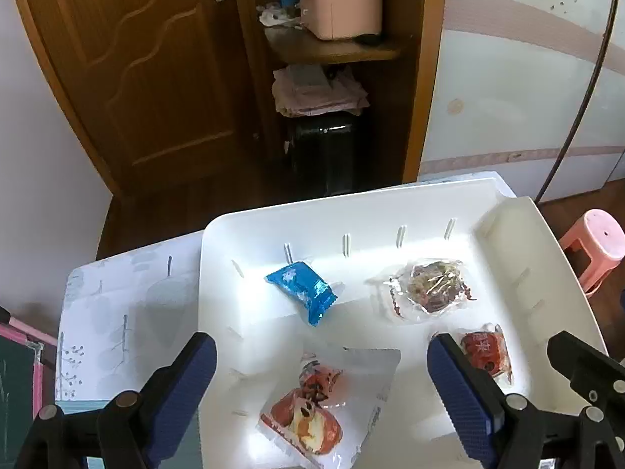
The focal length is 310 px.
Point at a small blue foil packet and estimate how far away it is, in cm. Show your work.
Position in the image: (303, 291)
Endpoints: (293, 298), (317, 274)
Apparent size = √((317 − 293)² + (298 − 274)²) = 34 px
Real size ≈ 3.2 cm
Depth = focal length × real size ÷ apparent size = 310 × 3.2 ÷ 34 = 29.2 cm
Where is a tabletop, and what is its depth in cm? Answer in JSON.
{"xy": [121, 317], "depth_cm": 30.6}
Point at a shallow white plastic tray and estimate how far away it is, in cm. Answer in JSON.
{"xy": [510, 227], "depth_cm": 28.5}
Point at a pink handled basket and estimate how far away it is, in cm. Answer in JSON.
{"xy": [340, 10], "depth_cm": 56.5}
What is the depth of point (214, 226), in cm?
25.4
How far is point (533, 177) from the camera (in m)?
1.029
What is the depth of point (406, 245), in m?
0.328
